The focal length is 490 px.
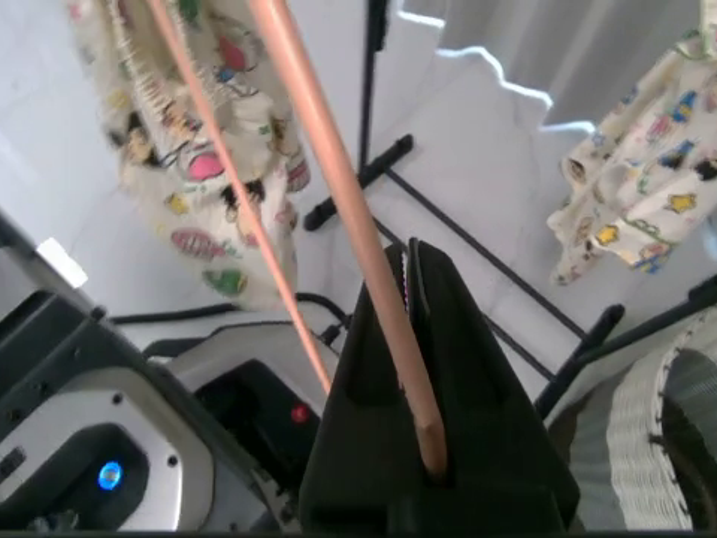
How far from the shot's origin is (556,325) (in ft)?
3.986

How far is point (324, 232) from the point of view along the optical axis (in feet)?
4.239

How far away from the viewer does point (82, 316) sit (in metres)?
0.385

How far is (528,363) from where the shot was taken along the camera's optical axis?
1.170 metres

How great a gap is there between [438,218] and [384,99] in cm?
43.9

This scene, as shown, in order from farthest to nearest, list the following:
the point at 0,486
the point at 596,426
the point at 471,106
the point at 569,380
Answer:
1. the point at 471,106
2. the point at 569,380
3. the point at 596,426
4. the point at 0,486

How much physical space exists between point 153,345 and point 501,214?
37.00 inches

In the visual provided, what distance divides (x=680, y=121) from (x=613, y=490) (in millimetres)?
567

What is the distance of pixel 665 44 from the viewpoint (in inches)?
43.89

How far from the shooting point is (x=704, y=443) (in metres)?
0.954

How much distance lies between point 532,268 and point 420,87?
2.195 ft

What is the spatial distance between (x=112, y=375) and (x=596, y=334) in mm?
1143

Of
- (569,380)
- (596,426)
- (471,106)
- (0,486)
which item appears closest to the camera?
(0,486)

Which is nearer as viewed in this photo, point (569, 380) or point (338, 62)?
point (569, 380)

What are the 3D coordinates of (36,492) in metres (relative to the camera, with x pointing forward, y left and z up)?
(0.338, 0.226, -0.157)

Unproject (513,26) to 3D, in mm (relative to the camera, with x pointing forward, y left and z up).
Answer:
(1382, -448, 702)

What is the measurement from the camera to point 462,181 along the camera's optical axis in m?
1.376

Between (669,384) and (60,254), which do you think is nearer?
(669,384)

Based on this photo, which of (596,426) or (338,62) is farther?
(338,62)

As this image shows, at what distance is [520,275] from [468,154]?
0.398 meters

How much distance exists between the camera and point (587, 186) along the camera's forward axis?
2.490 feet

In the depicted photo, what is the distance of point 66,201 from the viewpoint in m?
1.291

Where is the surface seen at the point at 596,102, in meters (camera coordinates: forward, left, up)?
(1.356, -0.679, 0.474)
